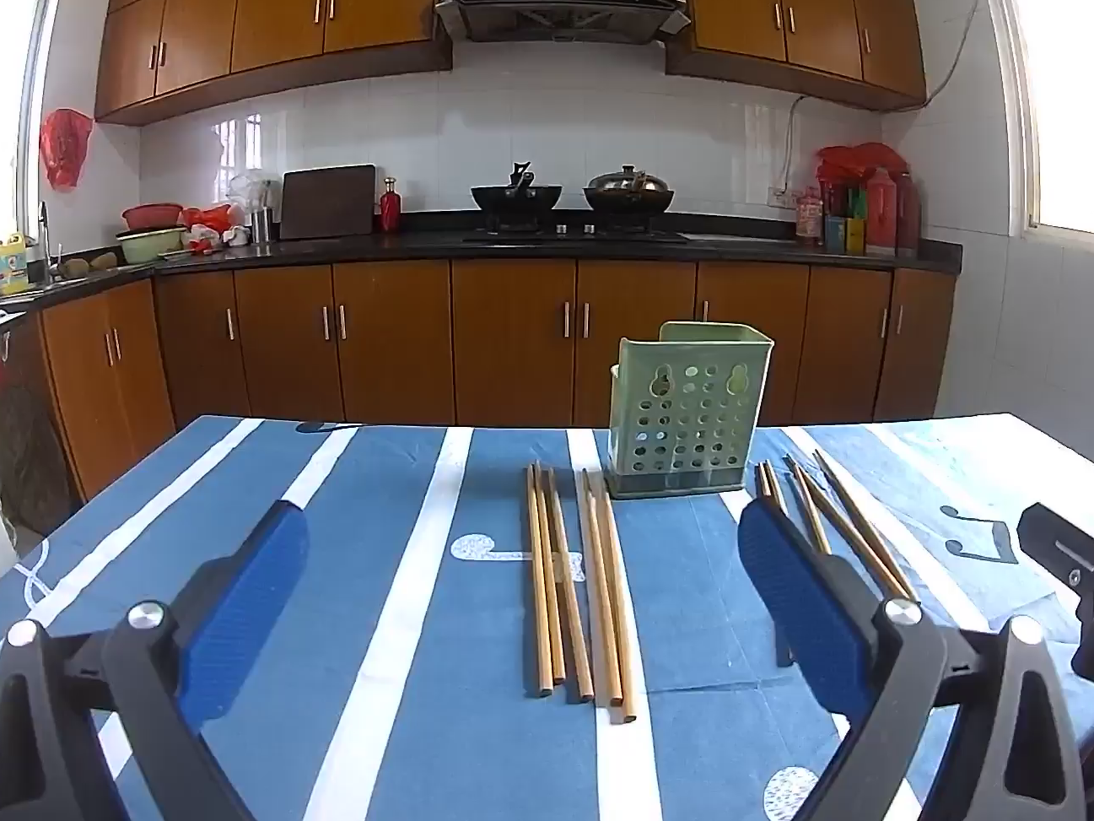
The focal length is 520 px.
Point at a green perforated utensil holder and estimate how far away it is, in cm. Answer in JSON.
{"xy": [689, 387], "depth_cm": 41.7}
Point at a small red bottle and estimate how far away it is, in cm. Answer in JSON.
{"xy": [390, 205], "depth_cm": 197.5}
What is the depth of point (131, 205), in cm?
197.1
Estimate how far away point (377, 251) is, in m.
1.560
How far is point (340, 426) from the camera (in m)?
0.583
